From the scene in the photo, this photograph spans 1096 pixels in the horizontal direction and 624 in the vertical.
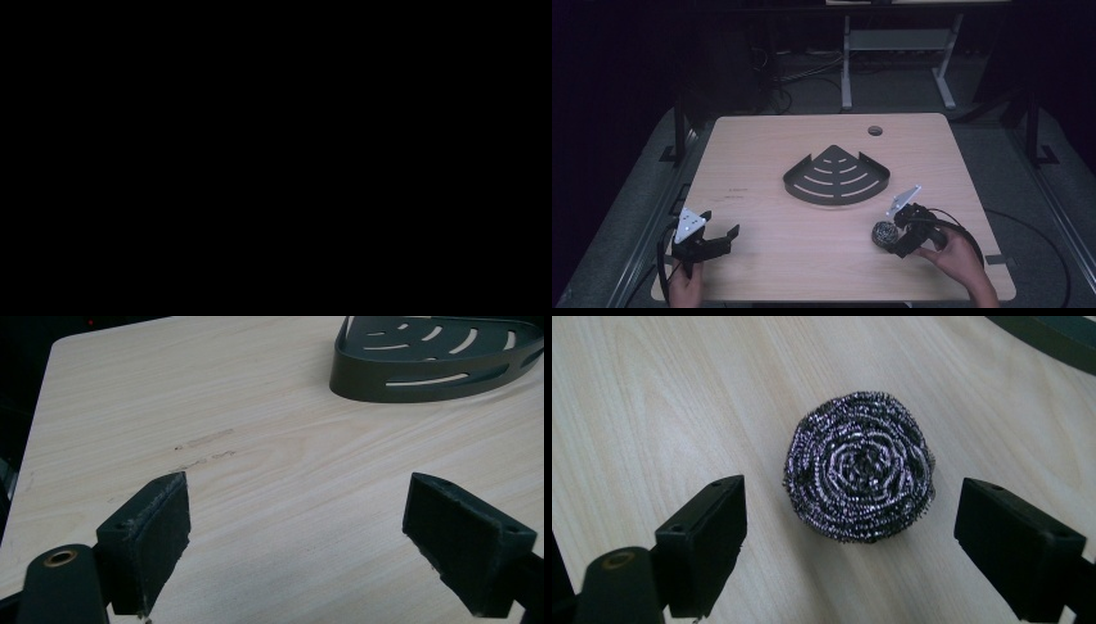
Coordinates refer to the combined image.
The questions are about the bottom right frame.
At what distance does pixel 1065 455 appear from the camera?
5.37 inches

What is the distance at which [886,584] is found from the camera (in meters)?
0.131

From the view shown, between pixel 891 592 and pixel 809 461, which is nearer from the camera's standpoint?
pixel 809 461

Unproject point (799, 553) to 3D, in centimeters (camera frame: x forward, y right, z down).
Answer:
(13.3, -1.1, 4.0)

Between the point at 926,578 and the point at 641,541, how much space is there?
0.457 ft

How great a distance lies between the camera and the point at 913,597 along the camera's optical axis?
129mm

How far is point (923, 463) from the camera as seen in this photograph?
0.321ft

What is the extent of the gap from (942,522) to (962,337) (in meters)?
0.098

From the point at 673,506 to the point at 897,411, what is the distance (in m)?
0.115

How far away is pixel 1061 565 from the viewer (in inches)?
2.47

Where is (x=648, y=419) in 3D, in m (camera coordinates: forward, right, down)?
(0.144, -0.091, -0.027)

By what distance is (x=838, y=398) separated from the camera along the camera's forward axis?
10.6 centimetres

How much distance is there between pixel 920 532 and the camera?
5.25 inches

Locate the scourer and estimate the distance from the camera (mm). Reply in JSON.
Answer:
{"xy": [860, 475], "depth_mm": 98}

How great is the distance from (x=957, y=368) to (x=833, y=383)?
6.5cm

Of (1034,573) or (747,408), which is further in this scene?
(747,408)

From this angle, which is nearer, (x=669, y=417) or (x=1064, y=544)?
(x=1064, y=544)

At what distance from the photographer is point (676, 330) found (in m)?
0.151
